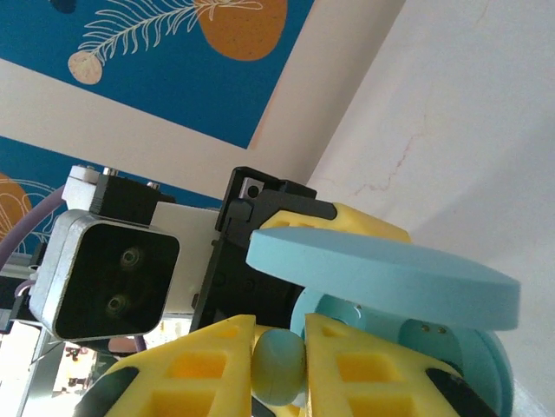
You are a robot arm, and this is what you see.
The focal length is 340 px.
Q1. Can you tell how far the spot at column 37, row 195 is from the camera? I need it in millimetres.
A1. 621

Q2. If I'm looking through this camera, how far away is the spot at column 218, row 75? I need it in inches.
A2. 23.8

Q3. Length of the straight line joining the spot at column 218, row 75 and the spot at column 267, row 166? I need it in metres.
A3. 0.208

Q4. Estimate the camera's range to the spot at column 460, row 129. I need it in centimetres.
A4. 41.8

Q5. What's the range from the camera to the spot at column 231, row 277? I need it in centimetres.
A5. 15.6

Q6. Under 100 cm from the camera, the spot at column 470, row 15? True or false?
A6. True

